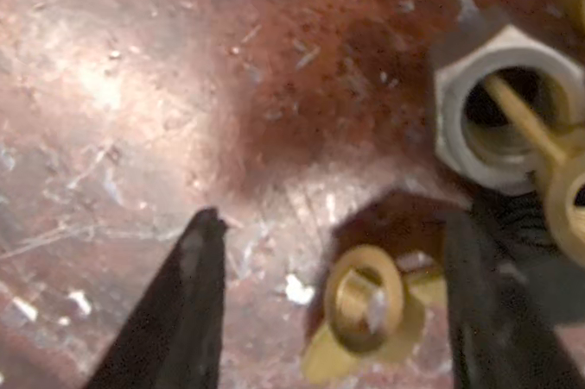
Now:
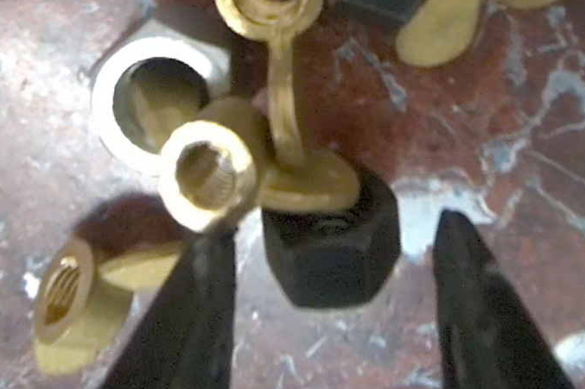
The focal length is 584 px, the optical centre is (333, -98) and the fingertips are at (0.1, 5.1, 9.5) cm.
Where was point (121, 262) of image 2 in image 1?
[419, 276]
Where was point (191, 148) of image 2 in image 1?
out of view
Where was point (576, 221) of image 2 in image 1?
out of view
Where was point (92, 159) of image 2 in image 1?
[379, 163]
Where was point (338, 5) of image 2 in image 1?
out of view
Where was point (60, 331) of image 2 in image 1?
[376, 342]
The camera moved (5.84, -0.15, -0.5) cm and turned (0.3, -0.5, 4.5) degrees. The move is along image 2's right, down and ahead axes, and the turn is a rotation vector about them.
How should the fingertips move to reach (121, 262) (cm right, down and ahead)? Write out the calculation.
In image 1: (419, 276)
Lens distortion: small
With the camera's turn undone = (419, 276) rotated by (-0.3, 0.5, -4.5) degrees = (454, 273)
Parallax in x = 454 − 121 = 333 px
Pixels from centre = 454 − 333 = 121 px
Depth = (focal length × move right − pixels from centre × move ahead) / parallax = (584 × 5.84 − 121 × (-0.5)) / 333 = (3410.56 − (-60.5)) / 333 = 3471.06 / 333 = 10.4 cm
Right of the camera ≈ -3.8 cm
Down from the camera ≈ 6.0 cm
From the fingertips = (right, down, depth) − fingertips = (-3.8, 6.0, 10.4) − (0.1, 5.1, 9.5) = (-3.9, 0.9, 0.9) cm
Between the fingers? maybe
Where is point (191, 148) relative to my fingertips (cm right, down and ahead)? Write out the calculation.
In image 1: out of view, so can't triangulate
Depth by eye ≈ 8.5 cm
Right of the camera ≈ -2.1 cm
Down from the camera ≈ 3.3 cm
From the fingertips = (right, down, depth) − fingertips = (-2.1, 3.3, 8.5) − (0.1, 5.1, 9.5) = (-2.2, -1.8, -1.0) cm
Between the fingers? no
